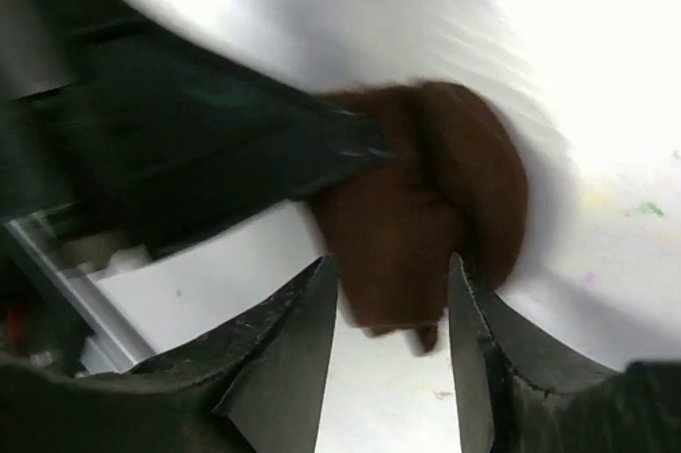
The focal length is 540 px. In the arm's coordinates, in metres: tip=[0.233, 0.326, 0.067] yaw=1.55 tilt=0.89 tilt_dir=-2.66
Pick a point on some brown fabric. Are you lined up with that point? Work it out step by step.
Brown fabric: pixel (451, 194)
Spot straight below the gripper: (439, 253)
Gap right in the image ≈ 0.000 m
Gap up in the image ≈ 0.019 m
Image right, in the arm's axes = (cos(yaw), sin(yaw)) = (cos(1.55), sin(1.55)) = (0.021, 1.000)
Image up, in the arm's axes = (-sin(yaw), cos(yaw)) = (-1.000, 0.021)
Move = gap right × image right + gap up × image up = 0.000 × (0.021, 1.000) + 0.019 × (-1.000, 0.021) = (-0.019, 0.000) m
Goal = tip + move = (0.233, 0.326) + (-0.019, 0.000) = (0.214, 0.326) m
Distance to move = √((-0.019)² + 0.000²) = 0.019 m
Lined up (within 0.02 m)? 0.019 < 0.02, so yes
